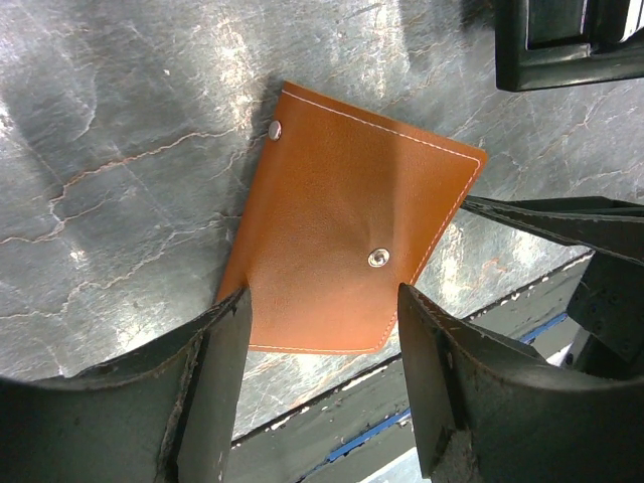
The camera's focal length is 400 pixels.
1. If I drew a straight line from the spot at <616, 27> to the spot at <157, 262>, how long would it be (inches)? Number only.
6.6
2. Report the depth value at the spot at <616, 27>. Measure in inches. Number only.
4.7
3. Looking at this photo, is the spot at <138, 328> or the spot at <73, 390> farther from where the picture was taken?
spot at <138, 328>
